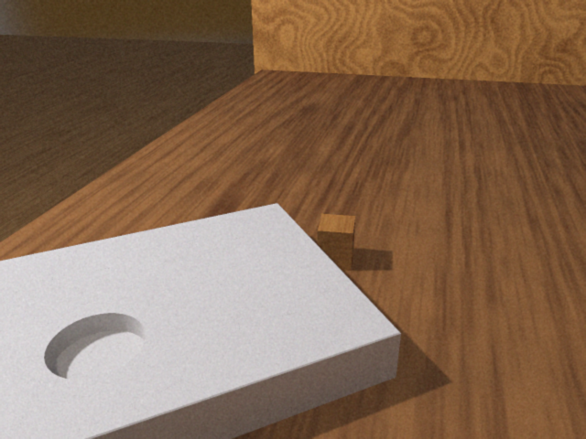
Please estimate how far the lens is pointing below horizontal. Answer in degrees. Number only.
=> 29
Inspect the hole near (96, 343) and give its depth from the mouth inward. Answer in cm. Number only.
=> 1.1
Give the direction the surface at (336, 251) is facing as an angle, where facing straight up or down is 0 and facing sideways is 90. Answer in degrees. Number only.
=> 90
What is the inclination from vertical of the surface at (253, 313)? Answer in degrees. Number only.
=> 90
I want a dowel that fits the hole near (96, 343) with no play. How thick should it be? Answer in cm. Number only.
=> 4.1
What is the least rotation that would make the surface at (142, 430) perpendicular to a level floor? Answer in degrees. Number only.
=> 0
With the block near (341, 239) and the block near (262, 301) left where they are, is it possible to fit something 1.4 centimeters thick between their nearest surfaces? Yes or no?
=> No.
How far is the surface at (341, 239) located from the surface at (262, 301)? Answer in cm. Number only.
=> 7.8
